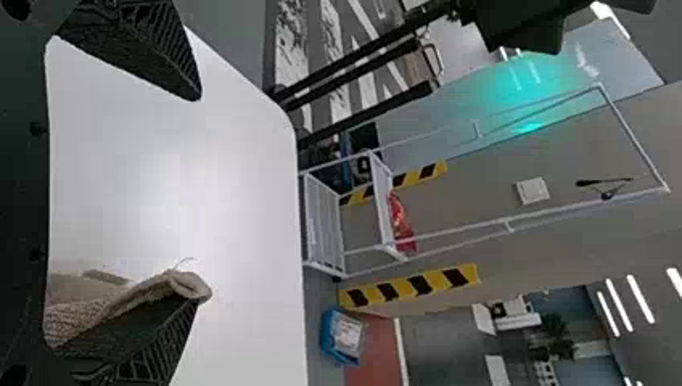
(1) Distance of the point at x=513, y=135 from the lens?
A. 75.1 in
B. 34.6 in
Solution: A
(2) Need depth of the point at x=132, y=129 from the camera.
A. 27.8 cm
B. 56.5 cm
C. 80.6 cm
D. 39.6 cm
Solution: A
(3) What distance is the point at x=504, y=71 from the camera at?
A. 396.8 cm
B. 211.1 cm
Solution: B
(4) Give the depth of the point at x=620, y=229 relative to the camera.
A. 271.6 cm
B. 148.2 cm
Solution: B
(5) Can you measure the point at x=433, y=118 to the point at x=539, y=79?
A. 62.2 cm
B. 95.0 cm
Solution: A
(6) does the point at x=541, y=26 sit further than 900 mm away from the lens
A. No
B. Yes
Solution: B
